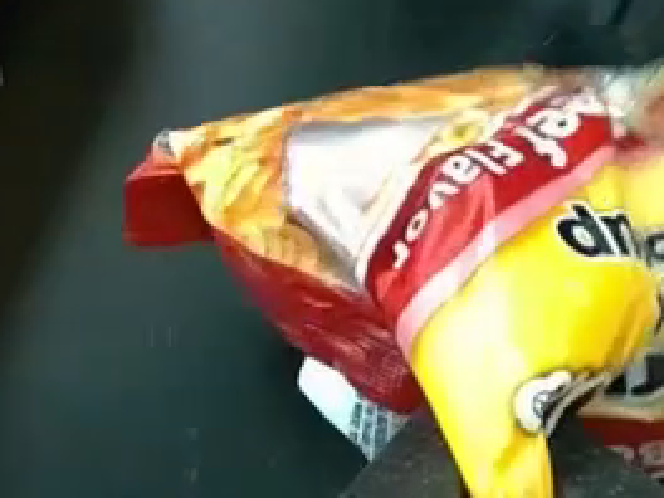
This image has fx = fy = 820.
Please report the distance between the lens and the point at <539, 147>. Looks like 10.3cm.
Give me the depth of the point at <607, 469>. 7.7cm, roughly.
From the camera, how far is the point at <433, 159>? About 10.6cm.
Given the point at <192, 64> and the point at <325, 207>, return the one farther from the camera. I think the point at <192, 64>.
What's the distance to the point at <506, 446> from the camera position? 7.9cm from the camera.
